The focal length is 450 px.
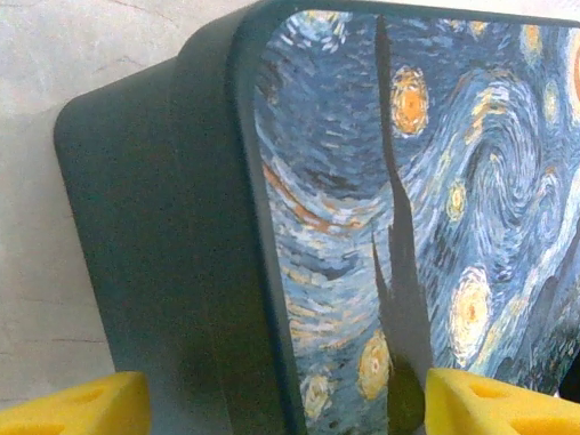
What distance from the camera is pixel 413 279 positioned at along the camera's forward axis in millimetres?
86

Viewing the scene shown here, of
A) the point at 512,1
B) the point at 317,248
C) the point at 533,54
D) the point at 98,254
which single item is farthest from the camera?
the point at 512,1

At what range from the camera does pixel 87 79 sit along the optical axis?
0.11 m

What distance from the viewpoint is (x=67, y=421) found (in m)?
0.07

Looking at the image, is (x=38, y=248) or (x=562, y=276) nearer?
(x=38, y=248)

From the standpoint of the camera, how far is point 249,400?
72 millimetres

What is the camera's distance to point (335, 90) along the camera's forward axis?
6.8 cm

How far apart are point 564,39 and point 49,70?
15.4 cm

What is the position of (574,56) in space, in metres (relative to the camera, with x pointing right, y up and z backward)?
(0.098, 0.055, -0.156)

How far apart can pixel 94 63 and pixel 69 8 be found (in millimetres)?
14

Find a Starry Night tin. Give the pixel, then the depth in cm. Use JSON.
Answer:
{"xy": [424, 177], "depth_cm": 8.7}

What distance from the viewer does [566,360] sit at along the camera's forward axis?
0.17 metres

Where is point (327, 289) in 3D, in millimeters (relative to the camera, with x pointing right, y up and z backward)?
(6, -11, -68)

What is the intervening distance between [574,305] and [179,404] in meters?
0.16

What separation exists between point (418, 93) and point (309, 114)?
1.18 inches

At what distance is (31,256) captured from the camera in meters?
0.11

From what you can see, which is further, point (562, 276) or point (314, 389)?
point (562, 276)

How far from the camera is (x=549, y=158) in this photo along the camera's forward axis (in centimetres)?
14.1
